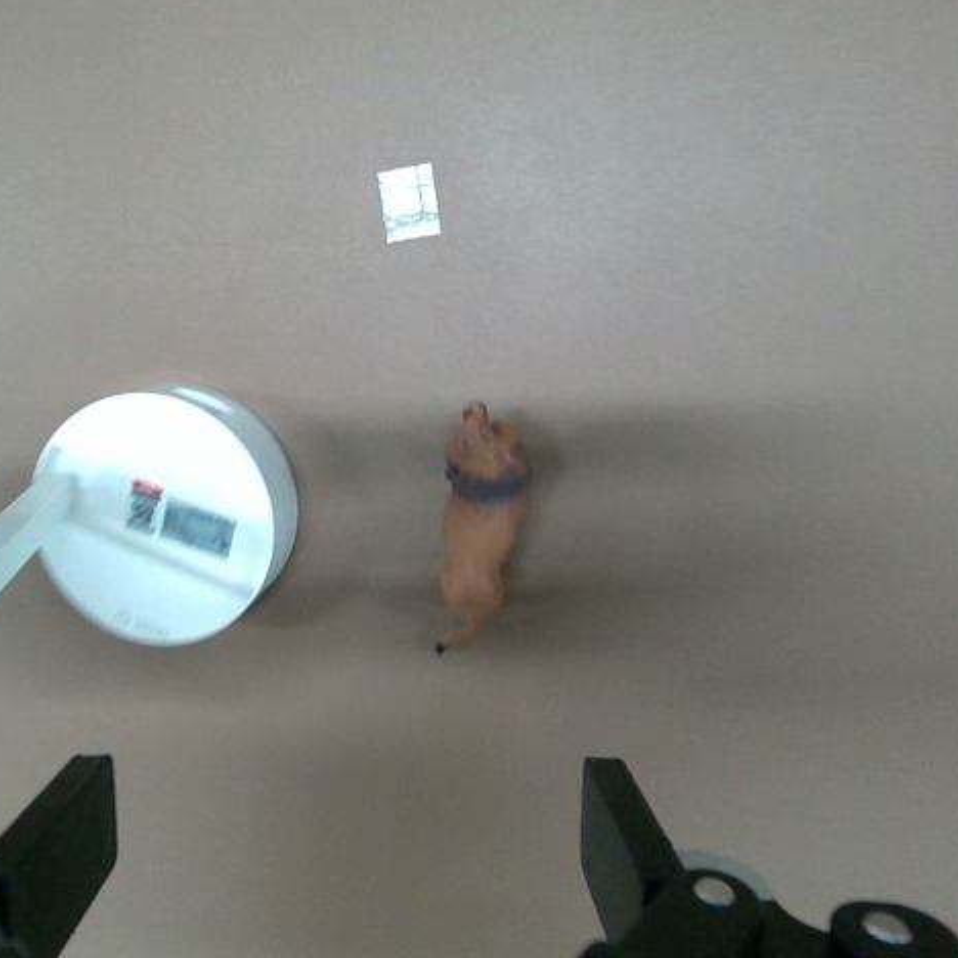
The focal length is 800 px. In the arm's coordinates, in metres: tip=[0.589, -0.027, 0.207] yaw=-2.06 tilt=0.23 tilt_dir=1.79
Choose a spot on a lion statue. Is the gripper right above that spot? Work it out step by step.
Lion statue: pixel (477, 531)
Where the gripper would land: (446, 531)
Offset right in the picture ~ 0.013 m
Offset up in the picture ~ 0.003 m
Picture right, in the arm's axes = (cos(yaw), sin(yaw)) = (cos(-2.06), sin(-2.06)) = (-0.470, -0.883)
Picture up, in the arm's axes = (-sin(yaw), cos(yaw)) = (0.883, -0.470)
Move = offset right * picture right + offset up * picture up = 0.013 * (-0.470, -0.883) + 0.003 * (0.883, -0.470) = (-0.003, -0.013) m
Goal = tip + move = (0.589, -0.027) + (-0.003, -0.013) = (0.586, -0.040) m
Distance to move = sqrt((-0.003)**2 + (-0.013)**2) = 0.013 m
Lined up (within 0.02 m)? 0.013 < 0.02, so yes
